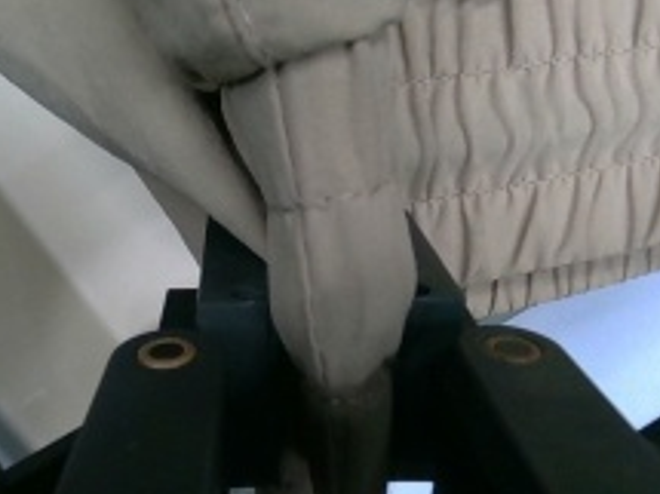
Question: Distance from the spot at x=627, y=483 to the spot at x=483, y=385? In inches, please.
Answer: Just about 0.7in.

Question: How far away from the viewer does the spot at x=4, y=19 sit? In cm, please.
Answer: Around 9.8cm.

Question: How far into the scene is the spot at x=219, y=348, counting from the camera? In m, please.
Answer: The spot at x=219, y=348 sits about 0.079m away.

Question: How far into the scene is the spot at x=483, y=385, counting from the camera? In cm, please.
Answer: I'd estimate 7.5cm.

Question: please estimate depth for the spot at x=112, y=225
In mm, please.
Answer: About 232mm from the camera.

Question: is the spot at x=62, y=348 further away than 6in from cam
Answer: Yep

